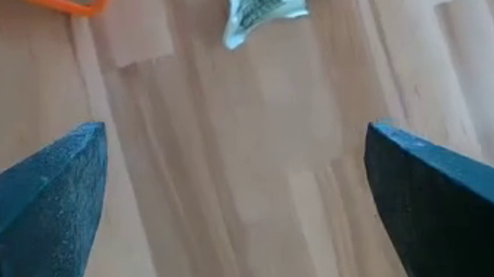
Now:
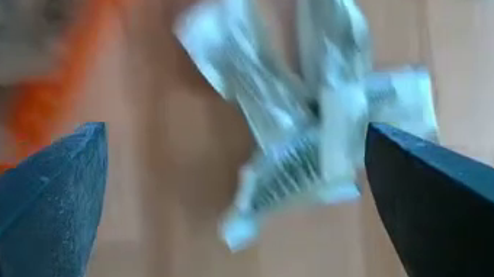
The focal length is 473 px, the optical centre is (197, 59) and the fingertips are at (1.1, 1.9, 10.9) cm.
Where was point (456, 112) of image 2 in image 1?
out of view
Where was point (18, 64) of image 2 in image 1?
out of view
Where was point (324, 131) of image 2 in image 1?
out of view
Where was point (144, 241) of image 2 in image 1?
[177, 54]
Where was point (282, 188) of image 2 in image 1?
[258, 12]
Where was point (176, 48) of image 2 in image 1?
out of view
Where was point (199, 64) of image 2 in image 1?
out of view
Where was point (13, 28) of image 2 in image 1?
out of view
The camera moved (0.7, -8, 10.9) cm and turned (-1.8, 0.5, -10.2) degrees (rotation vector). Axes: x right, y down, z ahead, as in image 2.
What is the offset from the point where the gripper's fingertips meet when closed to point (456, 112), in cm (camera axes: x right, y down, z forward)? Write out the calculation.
In image 1: out of view, so can't triangulate
Depth ≈ 20.7 cm
Right of the camera = (x - centre x) * depth / focal length = (456 - 197) * 20.7 / 473 = 11.3 cm
Down from the camera = (y - centre y) * depth / focal length = (112 - 59) * 20.7 / 473 = 2.3 cm
Offset = (right, down, depth) - fingertips = (11.3, 2.3, 20.7) - (1.1, 1.9, 10.9) = (10.2, 0.4, 9.8) cm
Between the fingers? no
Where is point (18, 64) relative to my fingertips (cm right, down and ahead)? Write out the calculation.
In image 1: out of view, so can't triangulate
Depth ≈ 14.5 cm
Right of the camera = (x - centre x) * depth / focal length = (18 - 197) * 14.5 / 473 = -5.5 cm
Down from the camera = (y - centre y) * depth / focal length = (64 - 59) * 14.5 / 473 = 0.2 cm
Offset = (right, down, depth) - fingertips = (-5.5, 0.2, 14.5) - (1.1, 1.9, 10.9) = (-6.6, -1.7, 3.6) cm
Between the fingers? no
